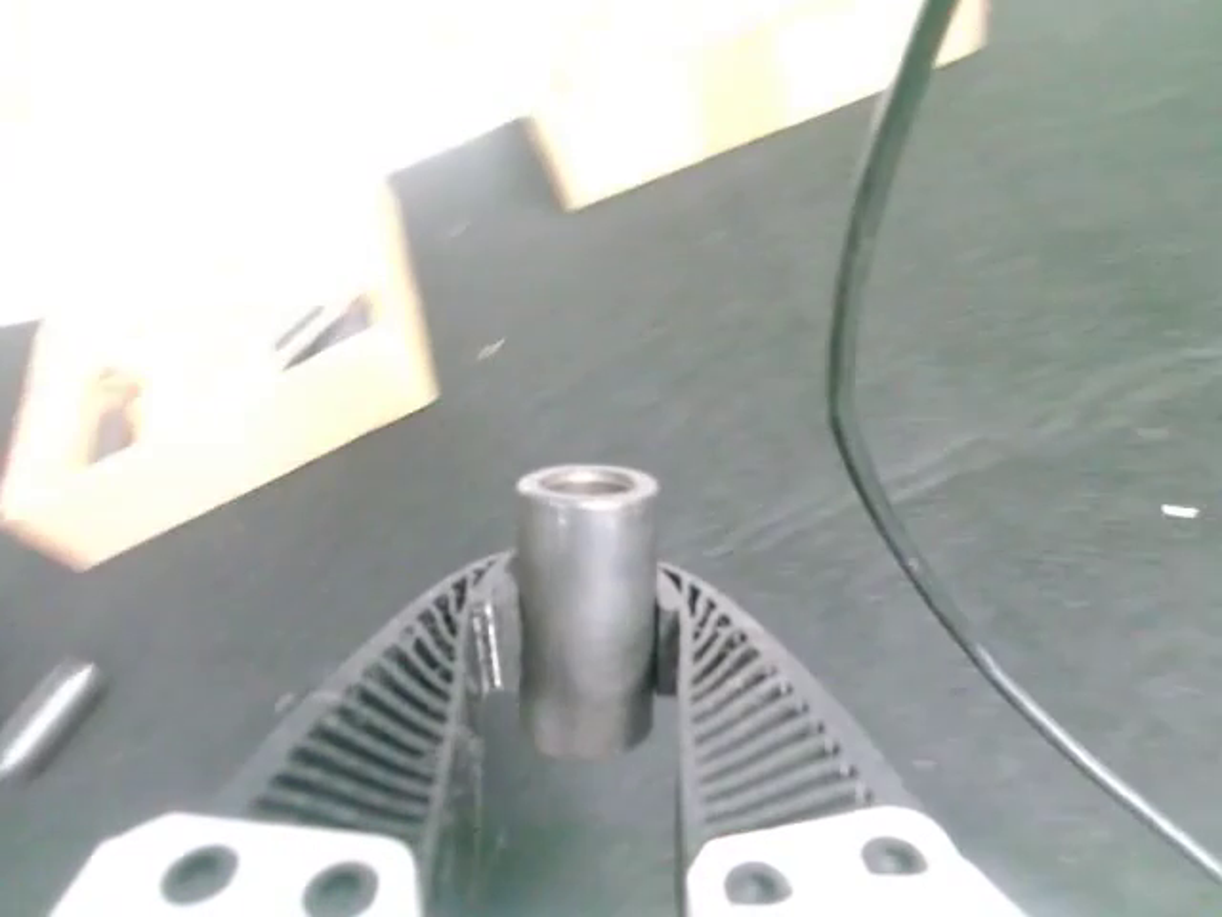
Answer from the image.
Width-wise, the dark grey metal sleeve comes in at 1.8 cm.
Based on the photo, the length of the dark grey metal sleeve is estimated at 3.9 cm.
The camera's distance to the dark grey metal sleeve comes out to 11.1 cm.
